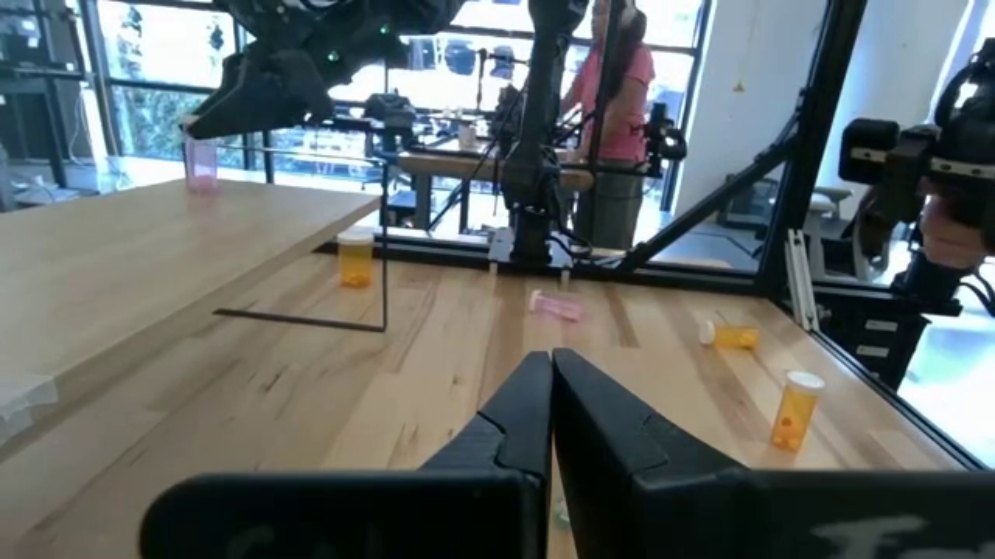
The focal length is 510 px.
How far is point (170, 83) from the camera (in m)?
3.752
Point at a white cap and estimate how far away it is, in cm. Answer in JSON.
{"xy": [806, 382], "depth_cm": 38.4}
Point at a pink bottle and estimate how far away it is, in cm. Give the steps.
Location: (548, 305)
Edges: (529, 300), (582, 312)
Size in pixels = sqrt((582 - 529)^2 + (312 - 300)^2) = 54 px
Real size: about 6.9 cm
Distance = focal length * real size / size in pixels = 510 * 6.9 / 54 = 65.2 cm
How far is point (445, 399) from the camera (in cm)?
43.3
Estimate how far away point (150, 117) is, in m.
3.813
